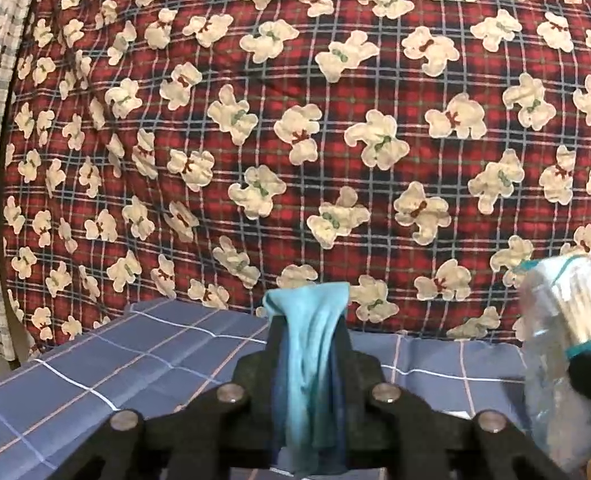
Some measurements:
Q: If I'm looking through this camera, how far away is the spot at [383, 0]?
a) 0.257 metres b) 0.369 metres c) 0.125 metres d) 0.180 metres
A: b) 0.369 metres
Q: How far from the camera would you say the spot at [69, 300] is?
a) 0.597 metres b) 0.128 metres c) 0.358 metres d) 0.214 metres
A: a) 0.597 metres
Q: Give the depth of the spot at [93, 372] relative to the camera.
a) 0.522 metres b) 0.093 metres c) 0.165 metres d) 0.294 metres
A: d) 0.294 metres
Q: Say the depth of the spot at [174, 152].
a) 0.452 metres b) 0.230 metres
A: a) 0.452 metres
Q: Give the depth of the spot at [387, 283] relative to the camera.
a) 0.695 metres b) 0.423 metres
A: b) 0.423 metres
Q: Work out how far the spot at [69, 300] is from the spot at [93, 372].
a) 0.399 metres b) 0.677 metres c) 1.946 metres d) 1.148 metres
A: a) 0.399 metres
Q: Camera distance of the spot at [78, 0]?
a) 0.739 metres b) 1.154 metres c) 0.473 metres d) 1.803 metres
A: c) 0.473 metres
Q: Measure the spot at [387, 283] to the spot at [174, 152], straight line.
a) 0.338 metres b) 0.224 metres
A: a) 0.338 metres
